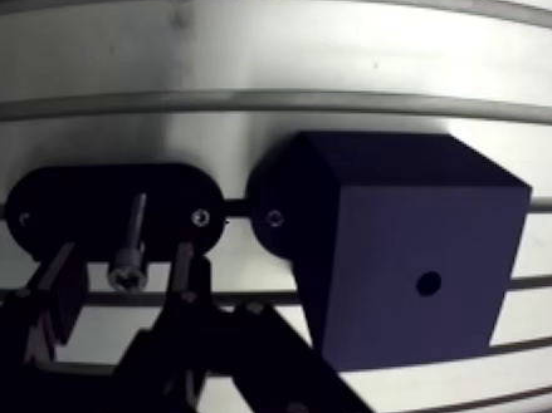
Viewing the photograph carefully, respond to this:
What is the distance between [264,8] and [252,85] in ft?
0.113

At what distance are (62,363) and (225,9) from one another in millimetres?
210

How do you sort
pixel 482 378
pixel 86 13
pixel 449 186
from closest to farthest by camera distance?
pixel 449 186 → pixel 86 13 → pixel 482 378

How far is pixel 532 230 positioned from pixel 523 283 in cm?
3.9

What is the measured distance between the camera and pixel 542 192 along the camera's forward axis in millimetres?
240

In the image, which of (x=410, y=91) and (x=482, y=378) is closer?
(x=410, y=91)

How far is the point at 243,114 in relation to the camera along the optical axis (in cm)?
20.8

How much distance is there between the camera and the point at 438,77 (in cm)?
21.0

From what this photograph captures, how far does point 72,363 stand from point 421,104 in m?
0.234

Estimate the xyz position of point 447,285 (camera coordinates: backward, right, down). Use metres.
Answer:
(-0.168, 0.064, 0.029)

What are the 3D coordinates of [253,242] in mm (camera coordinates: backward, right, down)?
(-232, -11, 17)

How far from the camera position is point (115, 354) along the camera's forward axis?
24.9cm

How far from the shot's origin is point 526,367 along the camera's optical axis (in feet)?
0.959

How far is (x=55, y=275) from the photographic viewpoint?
0.461ft

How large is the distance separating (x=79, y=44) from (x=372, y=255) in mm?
146

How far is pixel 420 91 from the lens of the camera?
0.211m

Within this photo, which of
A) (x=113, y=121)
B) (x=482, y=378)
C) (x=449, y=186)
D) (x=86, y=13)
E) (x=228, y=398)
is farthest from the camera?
(x=482, y=378)

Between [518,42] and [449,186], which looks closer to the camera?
[449,186]

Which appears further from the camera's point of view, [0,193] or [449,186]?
[0,193]

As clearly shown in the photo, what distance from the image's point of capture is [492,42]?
206mm

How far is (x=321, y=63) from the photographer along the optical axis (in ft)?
0.662

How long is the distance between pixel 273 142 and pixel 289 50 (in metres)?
0.042

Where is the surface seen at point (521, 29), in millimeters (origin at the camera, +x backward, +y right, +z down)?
(-205, 123, -87)
